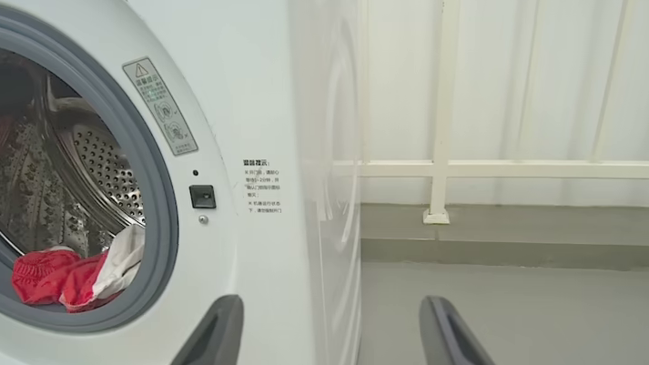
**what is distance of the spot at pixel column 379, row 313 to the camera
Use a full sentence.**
Seen from the camera, the spot at pixel column 379, row 313 lies at a depth of 36.9 inches.

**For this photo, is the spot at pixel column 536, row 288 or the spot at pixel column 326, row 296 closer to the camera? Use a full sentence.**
For the spot at pixel column 536, row 288 versus the spot at pixel column 326, row 296, closer to the camera is the spot at pixel column 326, row 296.

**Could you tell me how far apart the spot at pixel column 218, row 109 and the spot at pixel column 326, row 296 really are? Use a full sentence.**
The straight-line distance between the spot at pixel column 218, row 109 and the spot at pixel column 326, row 296 is 8.4 inches.

